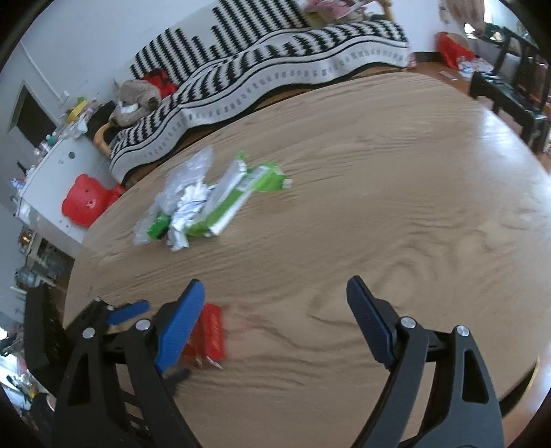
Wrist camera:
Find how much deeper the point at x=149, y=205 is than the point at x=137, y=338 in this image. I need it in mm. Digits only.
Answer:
313
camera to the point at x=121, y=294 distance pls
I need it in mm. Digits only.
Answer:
274
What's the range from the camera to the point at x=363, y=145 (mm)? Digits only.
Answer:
234
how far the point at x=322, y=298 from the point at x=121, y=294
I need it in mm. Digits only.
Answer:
326
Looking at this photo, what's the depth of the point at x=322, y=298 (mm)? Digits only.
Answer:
166
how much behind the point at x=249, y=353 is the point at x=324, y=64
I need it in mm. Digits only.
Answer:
475
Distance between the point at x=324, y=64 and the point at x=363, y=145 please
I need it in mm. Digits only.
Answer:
671
